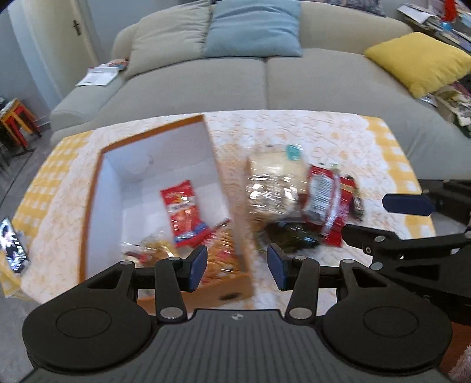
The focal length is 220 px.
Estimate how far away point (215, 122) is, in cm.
54.4
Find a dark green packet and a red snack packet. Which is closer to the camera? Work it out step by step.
Dark green packet: pixel (288, 235), depth ≈ 31.3 cm
Red snack packet: pixel (182, 212), depth ≈ 37.1 cm
Depths: 31.3 < 37.1
Closer: dark green packet
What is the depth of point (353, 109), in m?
0.544
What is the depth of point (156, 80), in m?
0.787
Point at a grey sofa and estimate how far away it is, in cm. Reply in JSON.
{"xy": [265, 77], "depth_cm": 70.8}
